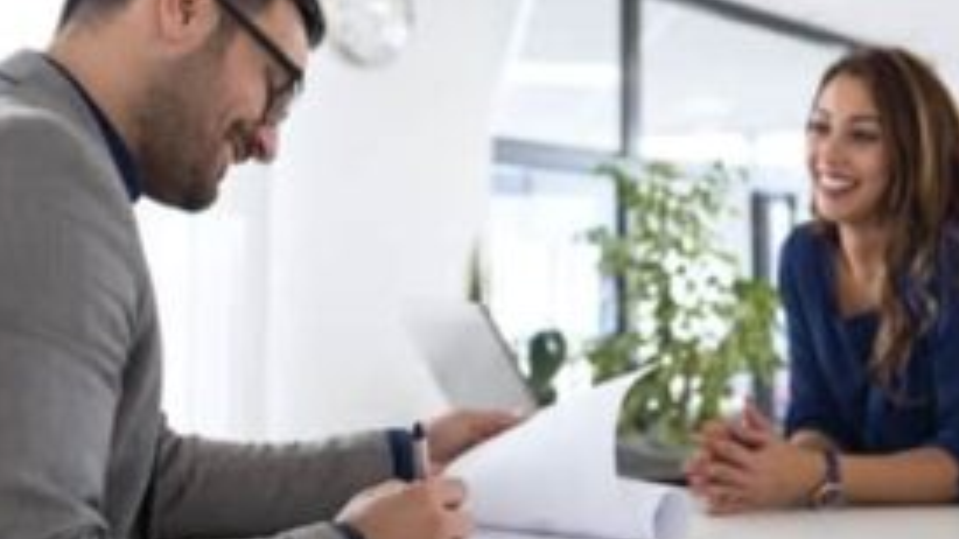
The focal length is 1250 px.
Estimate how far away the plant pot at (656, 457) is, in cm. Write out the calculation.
Edges: (616, 453), (686, 467)
Actual size: about 13.3 cm
Apparent size = sqrt((686 - 616)^2 + (467 - 453)^2) = 71 px
Distance = focal length * actual size / apparent size = 1250 * 13.3 / 71 = 234.2 cm
